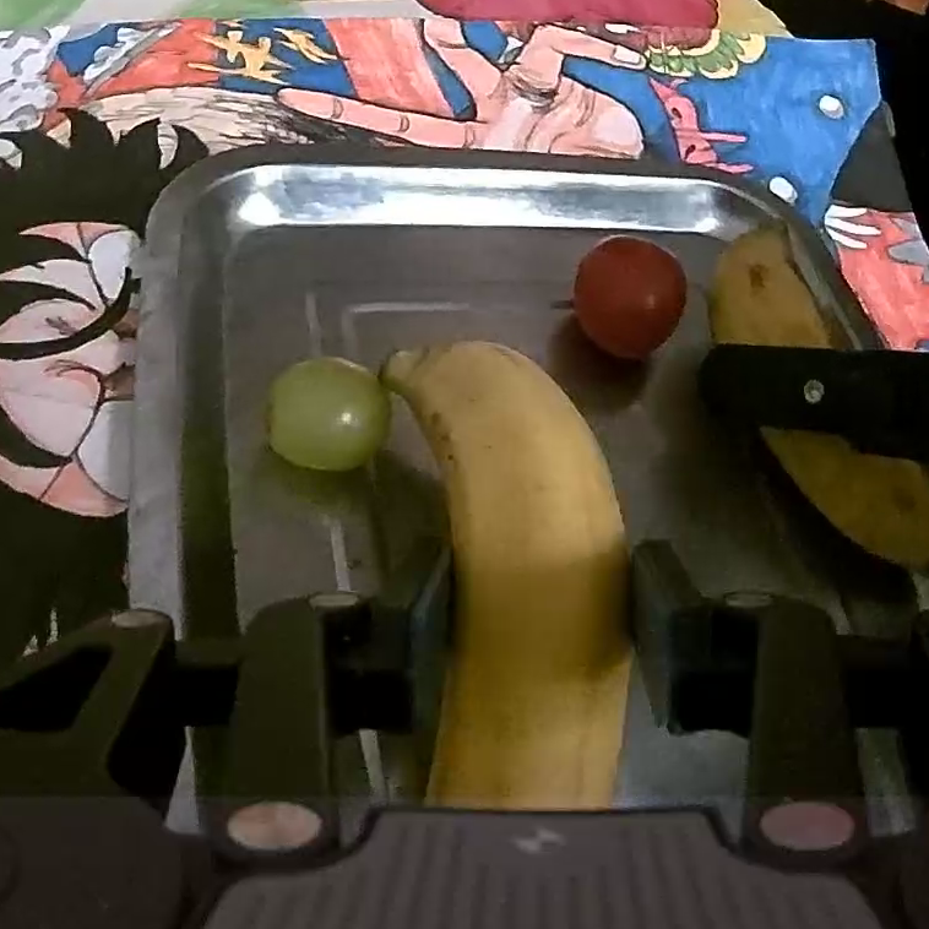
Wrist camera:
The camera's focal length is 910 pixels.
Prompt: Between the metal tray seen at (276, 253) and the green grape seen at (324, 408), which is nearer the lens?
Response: Of the green grape seen at (324, 408) and the metal tray seen at (276, 253), the camera is closer to the green grape.

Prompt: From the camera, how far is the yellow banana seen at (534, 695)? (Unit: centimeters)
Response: In camera coordinates, the yellow banana seen at (534, 695) has a depth of 12.8 centimeters.

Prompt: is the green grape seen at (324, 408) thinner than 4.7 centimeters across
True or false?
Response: True.

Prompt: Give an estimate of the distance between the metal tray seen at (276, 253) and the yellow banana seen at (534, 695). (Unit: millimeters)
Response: The vector from the metal tray seen at (276, 253) to the yellow banana seen at (534, 695) has a length of 153 millimeters.

